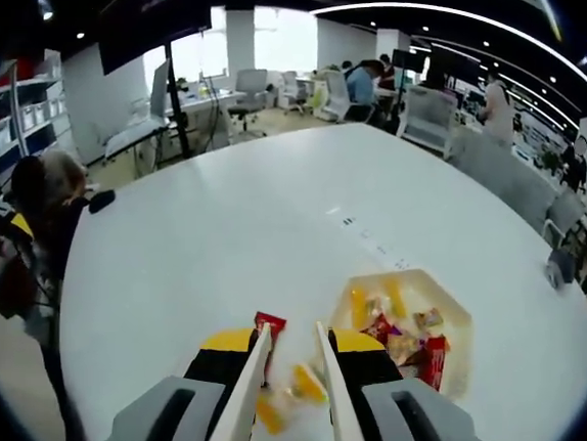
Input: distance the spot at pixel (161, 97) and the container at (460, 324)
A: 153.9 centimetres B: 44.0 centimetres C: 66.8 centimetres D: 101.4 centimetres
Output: D: 101.4 centimetres
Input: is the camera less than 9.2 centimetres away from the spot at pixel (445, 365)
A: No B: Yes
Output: A: No
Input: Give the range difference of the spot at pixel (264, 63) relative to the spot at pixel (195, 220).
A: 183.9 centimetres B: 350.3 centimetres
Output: B: 350.3 centimetres
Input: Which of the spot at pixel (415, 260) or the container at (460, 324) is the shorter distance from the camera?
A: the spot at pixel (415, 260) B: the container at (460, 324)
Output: B: the container at (460, 324)
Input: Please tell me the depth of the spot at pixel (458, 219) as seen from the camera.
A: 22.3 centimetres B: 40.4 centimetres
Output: B: 40.4 centimetres
